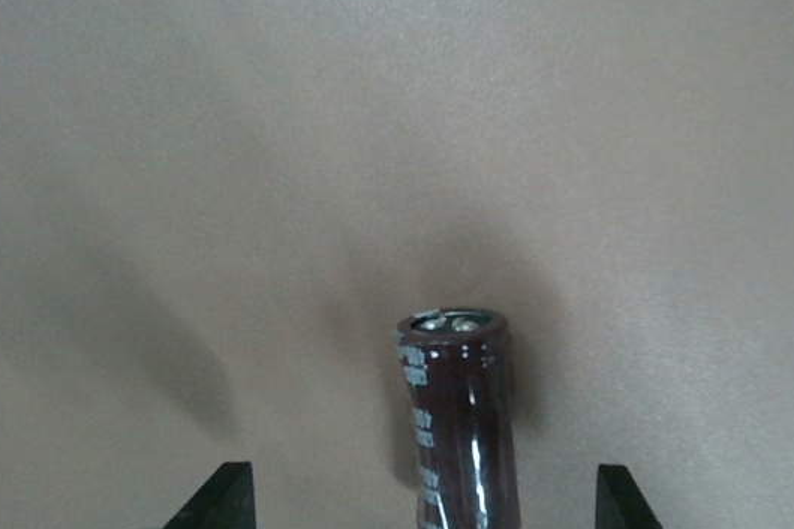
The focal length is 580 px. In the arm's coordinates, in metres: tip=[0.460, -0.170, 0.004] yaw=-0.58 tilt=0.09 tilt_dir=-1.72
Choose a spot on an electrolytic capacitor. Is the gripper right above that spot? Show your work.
Electrolytic capacitor: pixel (457, 427)
Where the gripper would land: (425, 495)
Gap right in the picture ≈ 0.010 m
Gap up in the picture ≈ 0.027 m
Picture right, in the arm's axes = (cos(yaw), sin(yaw)) = (cos(-0.58), sin(-0.58)) = (0.836, -0.548)
Picture up, in the arm's axes = (-sin(yaw), cos(yaw)) = (0.548, 0.836)
Move = gap right × picture right + gap up × picture up = 0.010 × (0.836, -0.548) + 0.027 × (0.548, 0.836) = (0.023, 0.017) m
Target = tip + move = (0.460, -0.170) + (0.023, 0.017) = (0.483, -0.153) m
Length of the move = √(0.023² + 0.017²) = 0.029 m
Lined up (within 0.02 m)? 0.029 ≥ 0.02, so no
